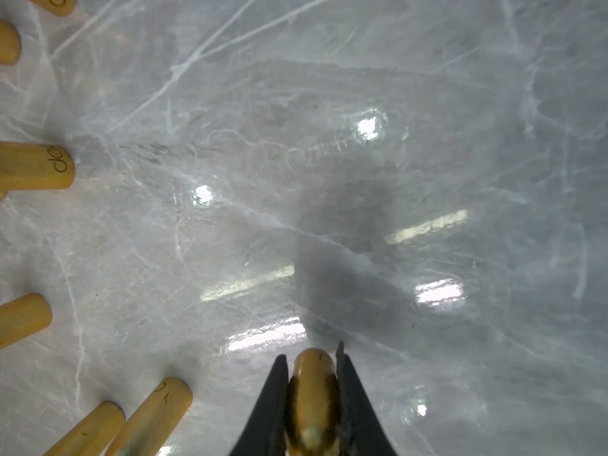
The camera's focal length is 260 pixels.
I'd like the distance from the camera to the gold bullet-shaped cap seen at [313, 389].
=> 79 mm
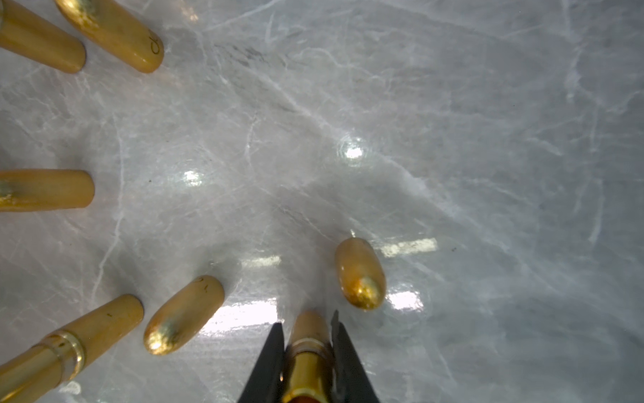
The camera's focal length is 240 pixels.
I'd like the distance from the camera to the slim gold metal lipstick tube seen at [307, 364].
=> 74 mm
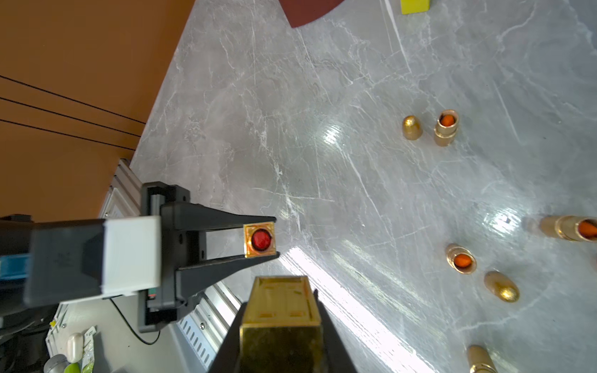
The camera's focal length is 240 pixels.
I'd like the distance from the camera to the cap seen at [279, 311].
=> 75 mm
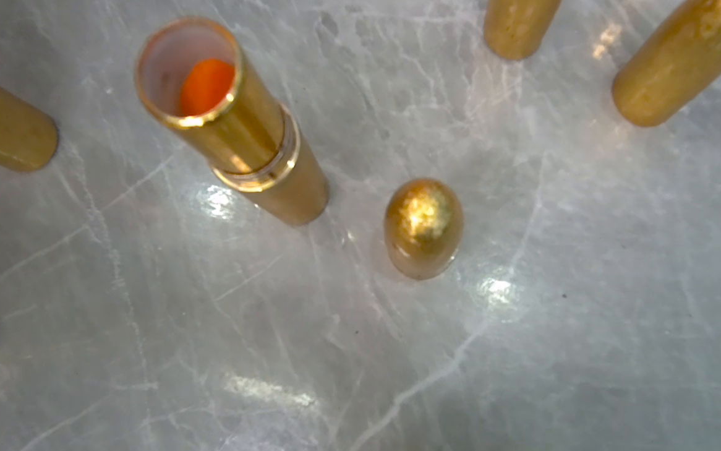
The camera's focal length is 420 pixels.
I'd like the distance from the camera to the spot at pixel [65, 26].
=> 146 mm
